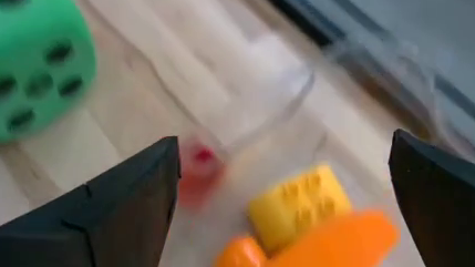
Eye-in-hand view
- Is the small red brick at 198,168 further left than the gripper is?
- yes
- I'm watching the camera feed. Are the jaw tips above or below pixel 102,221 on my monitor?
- In the 2D image, the jaw tips are above pixel 102,221.
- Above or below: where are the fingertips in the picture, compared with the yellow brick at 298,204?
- The fingertips appear above the yellow brick at 298,204 in the picture.
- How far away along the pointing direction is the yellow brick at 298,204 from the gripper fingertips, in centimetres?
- That'd be 7.7 centimetres.
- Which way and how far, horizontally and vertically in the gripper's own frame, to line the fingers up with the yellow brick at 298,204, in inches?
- To line the gripper up with the yellow brick at 298,204 in its own frame, it should move 0.5 inches right and 3.1 inches down.
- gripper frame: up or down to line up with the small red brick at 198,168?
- To aim directly at the small red brick at 198,168, the end effector must shift, in its own frame, down.
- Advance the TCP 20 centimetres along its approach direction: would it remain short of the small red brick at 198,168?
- no
